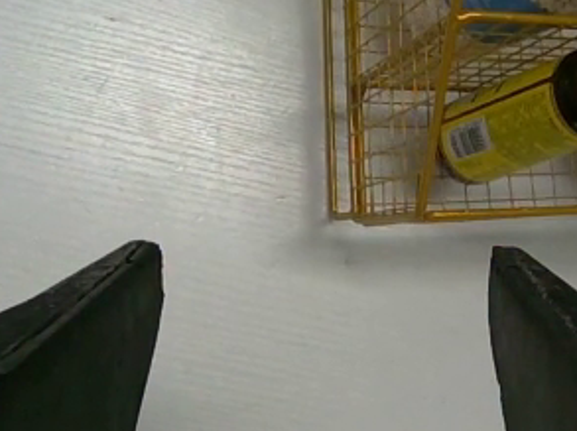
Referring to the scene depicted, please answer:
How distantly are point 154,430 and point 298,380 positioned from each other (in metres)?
0.075

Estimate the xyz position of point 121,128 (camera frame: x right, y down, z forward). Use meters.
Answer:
(-0.083, -0.044, 0.391)

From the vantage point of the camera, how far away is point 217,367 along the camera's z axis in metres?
0.397

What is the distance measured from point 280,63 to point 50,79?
0.116 m

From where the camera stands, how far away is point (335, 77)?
16.47 inches

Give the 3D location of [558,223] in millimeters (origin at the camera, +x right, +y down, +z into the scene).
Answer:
(159, 5, 446)

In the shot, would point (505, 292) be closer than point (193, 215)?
Yes

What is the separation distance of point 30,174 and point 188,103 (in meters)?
0.083

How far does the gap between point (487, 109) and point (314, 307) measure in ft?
0.468

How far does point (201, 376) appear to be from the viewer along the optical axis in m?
0.395

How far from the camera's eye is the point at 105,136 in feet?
1.276

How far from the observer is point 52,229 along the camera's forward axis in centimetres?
38.2

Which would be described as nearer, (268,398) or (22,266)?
(22,266)

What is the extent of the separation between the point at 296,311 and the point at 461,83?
0.491ft

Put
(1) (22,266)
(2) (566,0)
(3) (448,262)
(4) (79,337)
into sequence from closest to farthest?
1. (4) (79,337)
2. (2) (566,0)
3. (1) (22,266)
4. (3) (448,262)

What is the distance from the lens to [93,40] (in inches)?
15.33

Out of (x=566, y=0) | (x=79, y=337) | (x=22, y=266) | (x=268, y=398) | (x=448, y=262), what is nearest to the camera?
(x=79, y=337)

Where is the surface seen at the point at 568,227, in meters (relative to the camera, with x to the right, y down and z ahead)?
(0.166, 0.007, 0.447)

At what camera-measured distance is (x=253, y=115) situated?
40.6 centimetres

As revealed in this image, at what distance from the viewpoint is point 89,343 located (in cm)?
11.3

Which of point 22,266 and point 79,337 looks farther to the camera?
point 22,266

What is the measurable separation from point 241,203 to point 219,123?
43mm

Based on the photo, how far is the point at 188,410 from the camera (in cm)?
39.3
